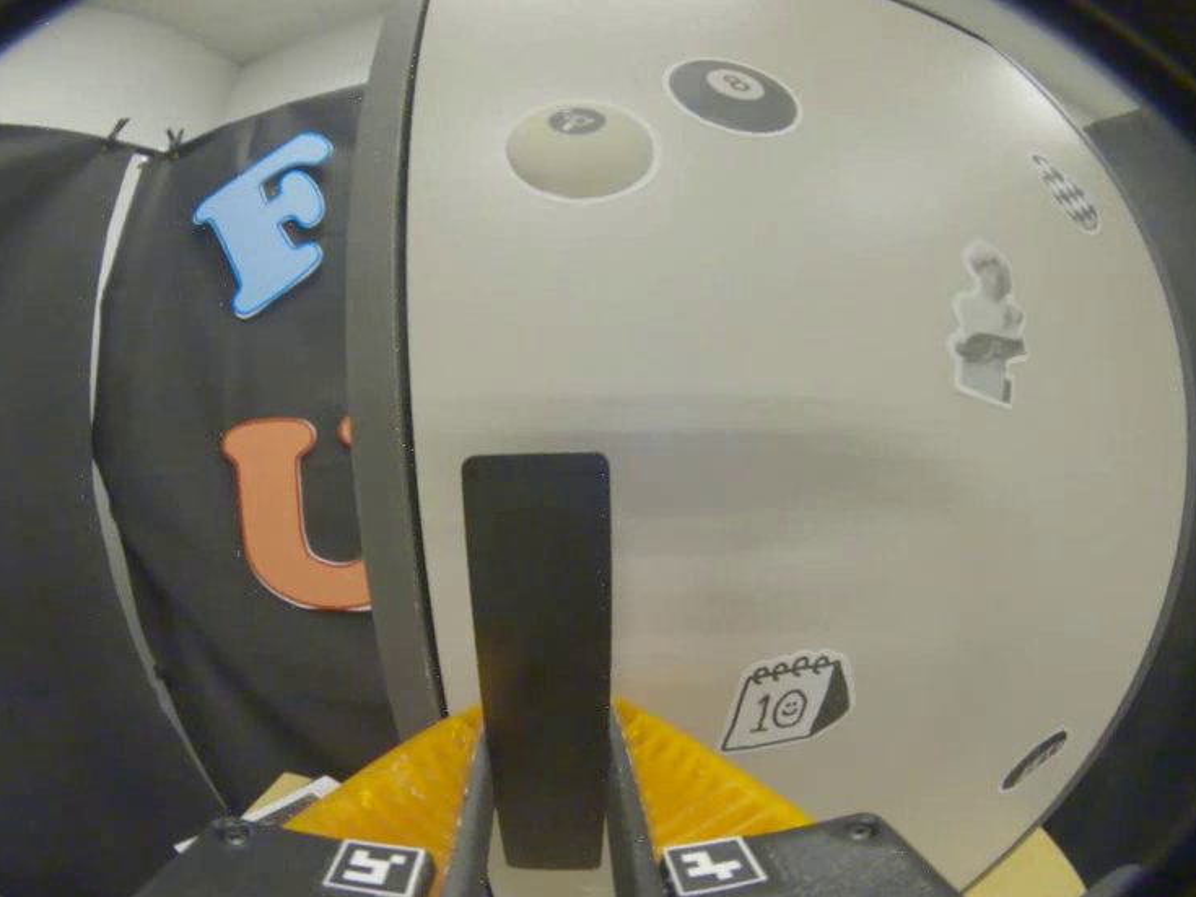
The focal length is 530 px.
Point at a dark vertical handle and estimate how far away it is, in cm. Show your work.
Pixel: (536, 497)
Endpoints: (479, 661), (609, 661)
Span in the image = 609 - 479 = 130 px
Real span ≈ 3.0 cm
Distance from the camera = focal length × real span / span in the image = 530 × 3.0 / 130 = 12.2 cm
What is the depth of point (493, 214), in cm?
12.5
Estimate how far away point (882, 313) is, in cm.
12.1
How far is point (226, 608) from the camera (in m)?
0.723
